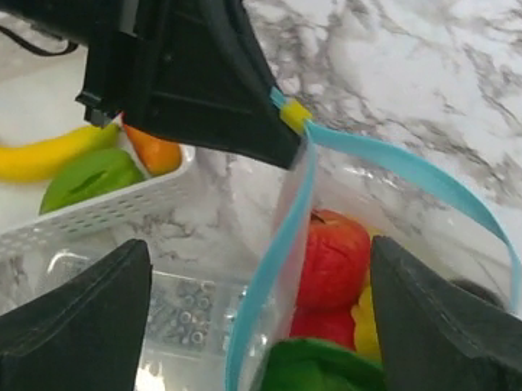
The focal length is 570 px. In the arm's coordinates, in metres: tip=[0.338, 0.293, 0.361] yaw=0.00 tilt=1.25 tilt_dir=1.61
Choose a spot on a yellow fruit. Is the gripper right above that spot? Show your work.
Yellow fruit: pixel (35, 162)
Going straight down, the gripper lands at: (318, 351)
Error right in the picture ~ -0.250 m
Error up in the picture ~ 0.164 m
Picture right, in the arm's axes = (cos(yaw), sin(yaw)) = (cos(0.00), sin(0.00)) = (1.000, 0.000)
Picture up, in the arm's axes = (-sin(yaw), cos(yaw)) = (0.000, 1.000)
Move = error right * picture right + error up * picture up = -0.250 * (1.000, 0.000) + 0.164 * (0.000, 1.000) = (-0.250, 0.164) m
Goal = tip + move = (0.338, 0.293) + (-0.250, 0.164) = (0.088, 0.457) m
Length of the move = sqrt((-0.250)**2 + 0.164**2) = 0.299 m
Lined up (within 0.02 m)? 0.299 >= 0.02, so no
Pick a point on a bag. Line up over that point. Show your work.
Bag: pixel (359, 177)
Going straight down, the gripper lands at: (318, 351)
Error right in the picture ~ 0.042 m
Error up in the picture ~ 0.148 m
Picture right, in the arm's axes = (cos(yaw), sin(yaw)) = (cos(0.00), sin(0.00)) = (1.000, 0.000)
Picture up, in the arm's axes = (-sin(yaw), cos(yaw)) = (0.000, 1.000)
Move = error right * picture right + error up * picture up = 0.042 * (1.000, 0.000) + 0.148 * (0.000, 1.000) = (0.042, 0.148) m
Goal = tip + move = (0.338, 0.293) + (0.042, 0.148) = (0.380, 0.441) m
Length of the move = sqrt(0.042**2 + 0.148**2) = 0.154 m
Lined up to begin with (within 0.02 m)? 0.154 >= 0.02, so no
